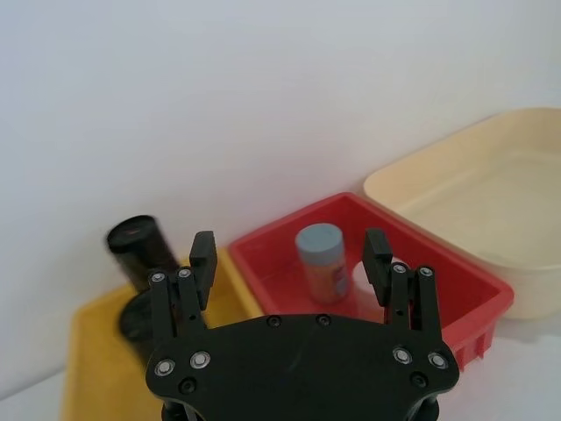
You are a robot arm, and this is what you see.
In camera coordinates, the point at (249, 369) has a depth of 9.8 centimeters.
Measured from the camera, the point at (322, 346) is 10.5 centimeters away.
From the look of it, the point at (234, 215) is 43.2 centimeters from the camera.
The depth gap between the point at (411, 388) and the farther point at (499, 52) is 40.9 centimeters.
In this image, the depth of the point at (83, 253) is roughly 36.2 centimeters.
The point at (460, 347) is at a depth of 25.0 centimeters.
